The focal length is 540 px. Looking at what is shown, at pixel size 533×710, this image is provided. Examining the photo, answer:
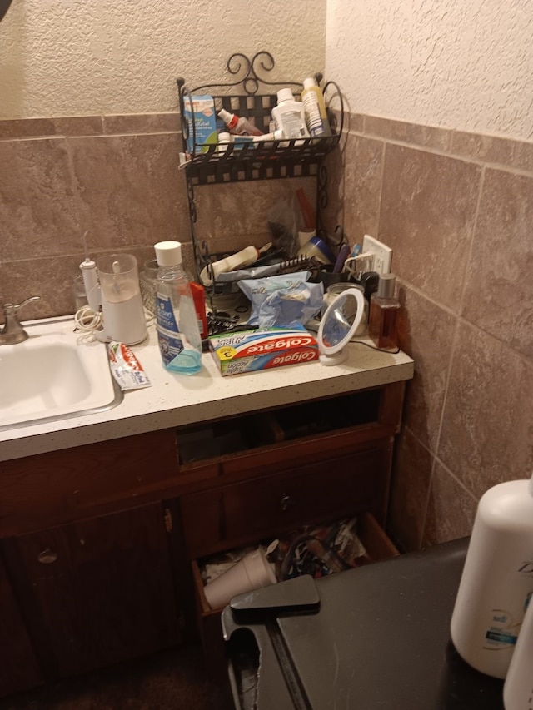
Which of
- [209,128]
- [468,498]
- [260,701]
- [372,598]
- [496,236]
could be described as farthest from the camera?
[209,128]

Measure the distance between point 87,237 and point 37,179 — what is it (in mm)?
158

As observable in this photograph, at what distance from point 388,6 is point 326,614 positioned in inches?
40.0

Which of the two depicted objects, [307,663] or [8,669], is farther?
[8,669]

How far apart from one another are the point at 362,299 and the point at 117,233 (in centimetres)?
61

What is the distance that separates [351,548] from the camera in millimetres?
1254

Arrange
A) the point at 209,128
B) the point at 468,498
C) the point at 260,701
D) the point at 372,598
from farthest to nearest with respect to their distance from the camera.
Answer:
the point at 209,128 > the point at 468,498 > the point at 372,598 > the point at 260,701

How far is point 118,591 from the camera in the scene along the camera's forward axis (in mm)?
1138

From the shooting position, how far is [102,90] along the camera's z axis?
1.15 m

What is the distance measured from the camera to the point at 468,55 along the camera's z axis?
81 cm

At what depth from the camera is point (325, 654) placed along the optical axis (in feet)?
1.89

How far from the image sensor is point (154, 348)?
45.6 inches

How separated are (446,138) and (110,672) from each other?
1.36 m

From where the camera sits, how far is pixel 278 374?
1048 millimetres

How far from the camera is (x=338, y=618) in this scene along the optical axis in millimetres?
618

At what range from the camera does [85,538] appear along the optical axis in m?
1.05

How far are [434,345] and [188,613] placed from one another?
819mm

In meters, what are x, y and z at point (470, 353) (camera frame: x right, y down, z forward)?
(0.34, 0.00, 0.91)

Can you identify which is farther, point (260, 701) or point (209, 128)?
point (209, 128)

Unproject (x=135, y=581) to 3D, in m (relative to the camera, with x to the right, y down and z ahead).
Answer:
(-0.28, 0.48, 1.14)

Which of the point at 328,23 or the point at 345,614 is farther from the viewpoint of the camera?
the point at 328,23

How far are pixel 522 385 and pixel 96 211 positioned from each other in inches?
37.9

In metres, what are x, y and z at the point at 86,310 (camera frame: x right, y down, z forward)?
(-0.41, -0.10, 1.24)
